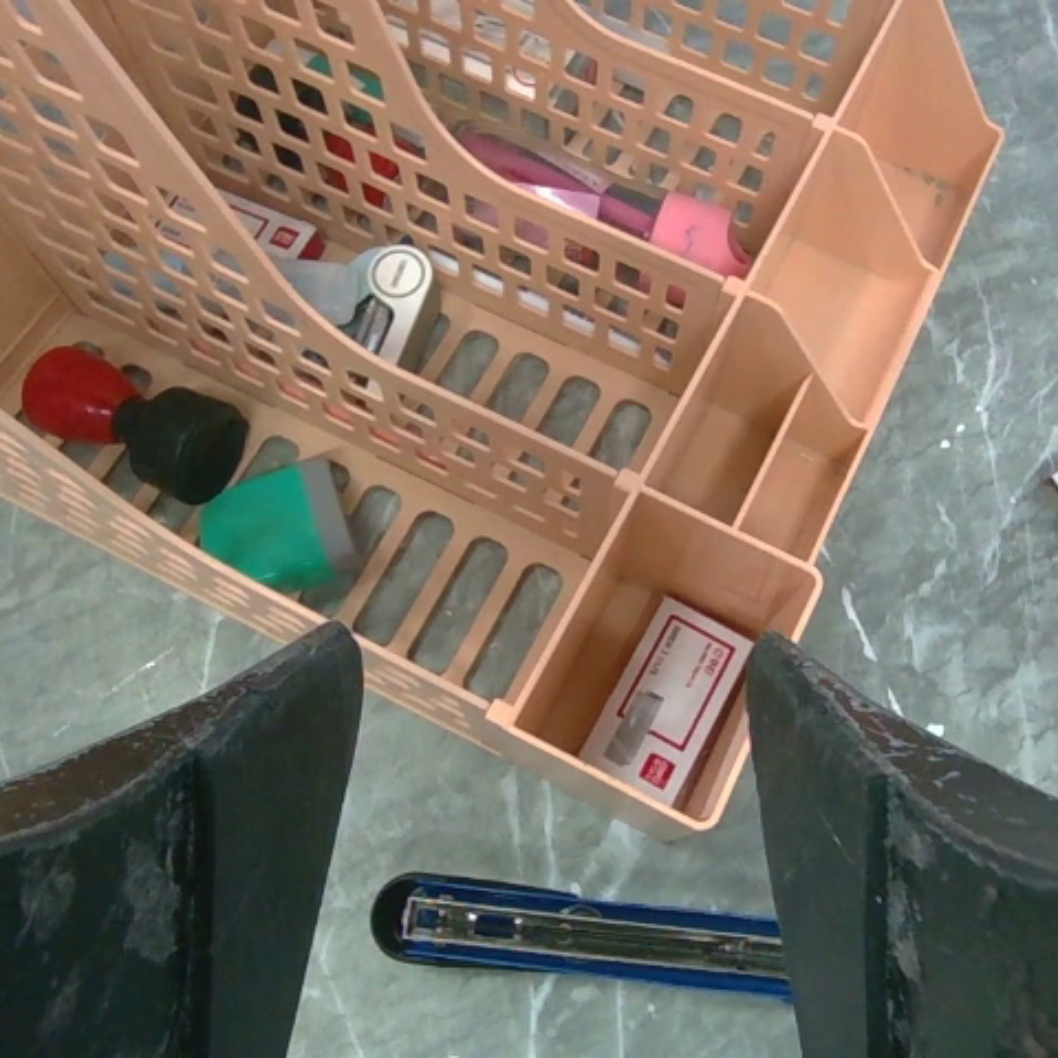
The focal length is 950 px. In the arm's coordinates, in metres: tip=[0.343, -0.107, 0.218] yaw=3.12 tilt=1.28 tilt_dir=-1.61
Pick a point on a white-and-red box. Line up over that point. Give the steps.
White-and-red box: at (666, 704)
Where the gripper would land: (552, 773)
Error right in the image ~ 0.039 m
Error up in the image ~ 0.033 m
Image right, in the arm's axes = (cos(yaw), sin(yaw)) = (cos(3.12), sin(3.12)) = (-1.000, 0.022)
Image up, in the arm's axes = (-sin(yaw), cos(yaw)) = (-0.022, -1.000)
Move = error right * image right + error up * image up = 0.039 * (-1.000, 0.022) + 0.033 * (-0.022, -1.000) = (-0.040, -0.032) m
Target = tip + move = (0.343, -0.107) + (-0.040, -0.032) = (0.303, -0.139) m
Length of the move = sqrt((-0.040)**2 + (-0.032)**2) = 0.051 m
Already lined up (within 0.02 m)? 0.051 >= 0.02, so no
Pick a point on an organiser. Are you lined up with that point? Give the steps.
Organiser: at (893, 133)
Where the gripper would land: (552, 773)
Error right in the image ~ 0.143 m
Error up in the image ~ 0.284 m
Image right, in the arm's axes = (cos(yaw), sin(yaw)) = (cos(3.12), sin(3.12)) = (-1.000, 0.022)
Image up, in the arm's axes = (-sin(yaw), cos(yaw)) = (-0.022, -1.000)
Move = error right * image right + error up * image up = 0.143 * (-1.000, 0.022) + 0.284 * (-0.022, -1.000) = (-0.149, -0.281) m
Target = tip + move = (0.343, -0.107) + (-0.149, -0.281) = (0.194, -0.388) m
Length of the move = sqrt((-0.149)**2 + (-0.281)**2) = 0.318 m
Lined up (within 0.02 m)? 0.318 >= 0.02, so no
